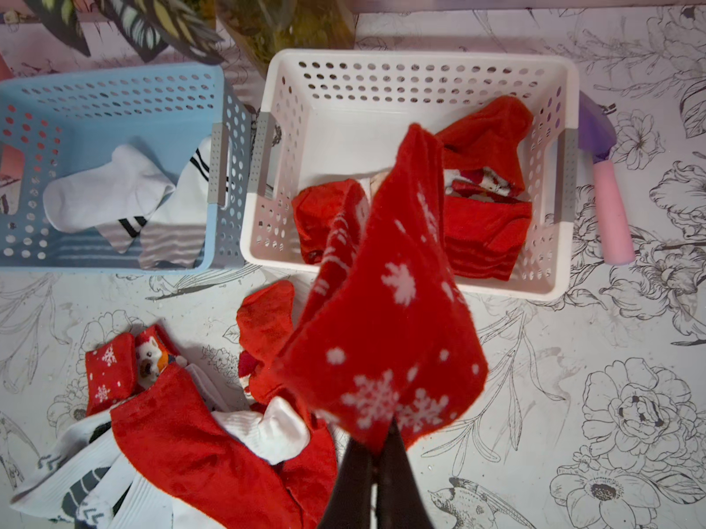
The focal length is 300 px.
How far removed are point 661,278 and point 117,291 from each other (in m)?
0.65

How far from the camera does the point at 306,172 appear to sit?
37.5 cm

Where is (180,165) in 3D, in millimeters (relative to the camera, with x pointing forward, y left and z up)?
(411, 227, 123)

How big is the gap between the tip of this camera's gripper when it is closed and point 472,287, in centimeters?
18.6

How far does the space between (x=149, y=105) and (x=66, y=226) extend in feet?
0.61

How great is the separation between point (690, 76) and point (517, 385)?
1.242ft

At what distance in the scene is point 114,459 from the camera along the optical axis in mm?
351

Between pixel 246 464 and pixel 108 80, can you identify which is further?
pixel 108 80

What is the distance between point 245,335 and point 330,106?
277 millimetres

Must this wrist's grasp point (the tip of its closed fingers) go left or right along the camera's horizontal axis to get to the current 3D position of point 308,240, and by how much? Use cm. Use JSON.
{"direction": "left", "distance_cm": 5.4}

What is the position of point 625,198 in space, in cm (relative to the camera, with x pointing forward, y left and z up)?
(30.7, -30.2, 6.8)

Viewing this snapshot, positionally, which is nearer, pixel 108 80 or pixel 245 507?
pixel 245 507

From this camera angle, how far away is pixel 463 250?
0.31 m

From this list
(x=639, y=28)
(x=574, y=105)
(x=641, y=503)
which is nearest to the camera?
(x=574, y=105)

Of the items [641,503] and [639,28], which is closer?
[641,503]

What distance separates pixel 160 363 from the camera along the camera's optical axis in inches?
14.92

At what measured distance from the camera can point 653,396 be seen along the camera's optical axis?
287mm

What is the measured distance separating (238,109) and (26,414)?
0.46 metres

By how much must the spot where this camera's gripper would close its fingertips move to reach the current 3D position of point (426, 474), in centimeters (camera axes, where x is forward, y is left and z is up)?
(22.6, -7.4, -16.3)

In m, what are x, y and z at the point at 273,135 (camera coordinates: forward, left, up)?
(0.310, 0.080, 0.124)

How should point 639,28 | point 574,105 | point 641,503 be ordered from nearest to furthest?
point 574,105 → point 641,503 → point 639,28

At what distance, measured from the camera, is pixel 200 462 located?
0.31 meters

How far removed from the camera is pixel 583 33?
1.086 feet

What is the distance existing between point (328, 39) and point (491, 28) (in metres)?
0.20

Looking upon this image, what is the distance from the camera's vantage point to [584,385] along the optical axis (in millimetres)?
300

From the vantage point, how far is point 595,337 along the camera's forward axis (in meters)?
0.30

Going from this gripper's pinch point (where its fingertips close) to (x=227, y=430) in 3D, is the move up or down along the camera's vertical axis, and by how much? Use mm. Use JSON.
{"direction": "down", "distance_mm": 114}
